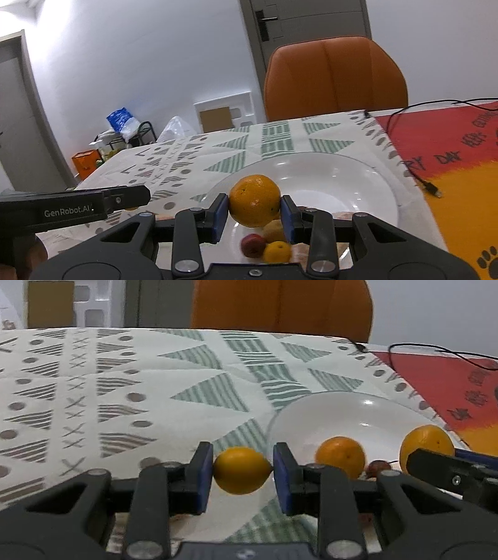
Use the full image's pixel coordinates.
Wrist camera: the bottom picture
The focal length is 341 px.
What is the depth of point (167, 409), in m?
0.322
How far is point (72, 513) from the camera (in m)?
0.067
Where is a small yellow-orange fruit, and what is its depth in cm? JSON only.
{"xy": [241, 471], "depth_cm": 12.8}
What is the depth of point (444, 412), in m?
0.432
